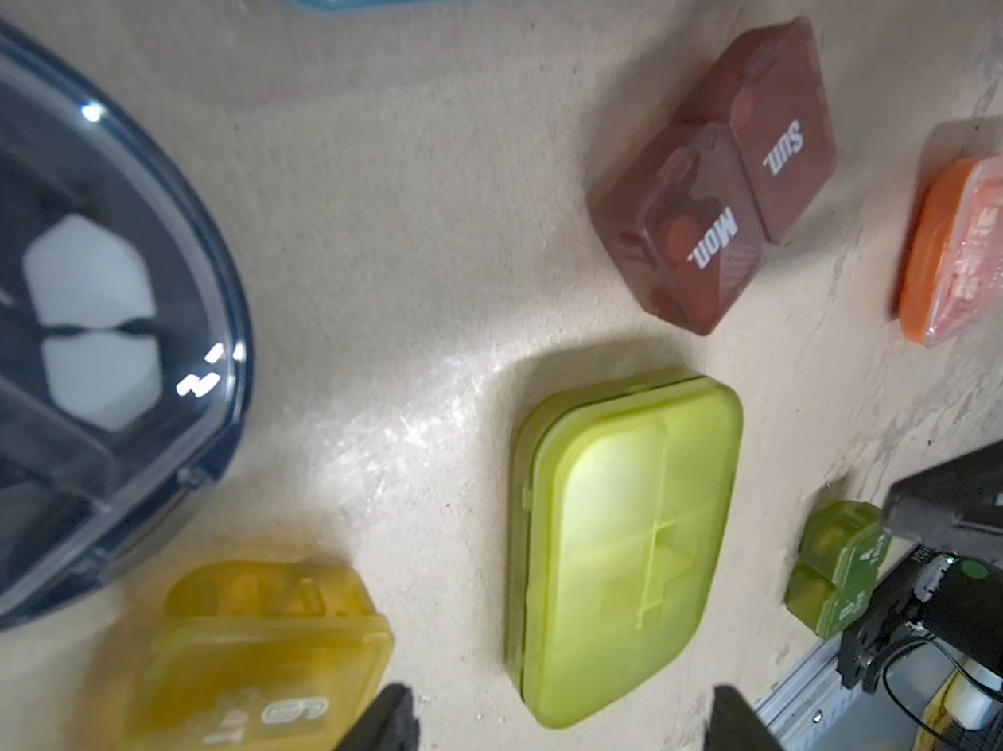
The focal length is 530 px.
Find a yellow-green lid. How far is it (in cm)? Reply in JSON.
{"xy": [625, 454], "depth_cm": 13.2}
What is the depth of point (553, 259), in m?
0.118
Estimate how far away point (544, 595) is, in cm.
13.5
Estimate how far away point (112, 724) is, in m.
0.100
